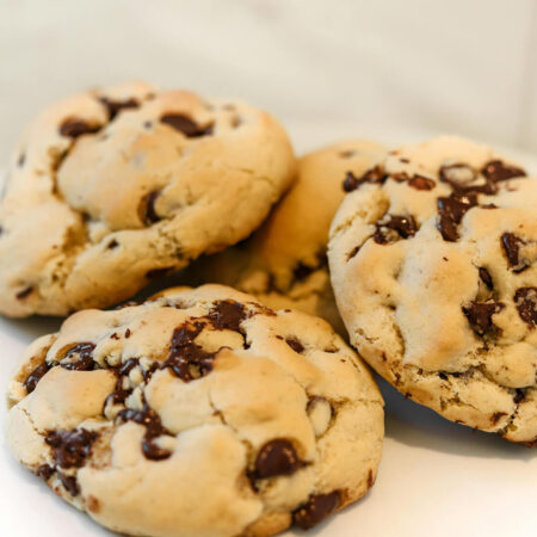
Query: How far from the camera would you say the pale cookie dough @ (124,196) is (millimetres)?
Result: 326 mm from the camera.
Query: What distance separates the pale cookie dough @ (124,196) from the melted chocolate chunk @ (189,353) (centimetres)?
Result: It comes to 5.6 cm.
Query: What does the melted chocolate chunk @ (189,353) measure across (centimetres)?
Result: Close to 1.3 cm.
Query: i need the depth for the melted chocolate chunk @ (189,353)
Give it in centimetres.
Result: I'd estimate 28.8 cm.
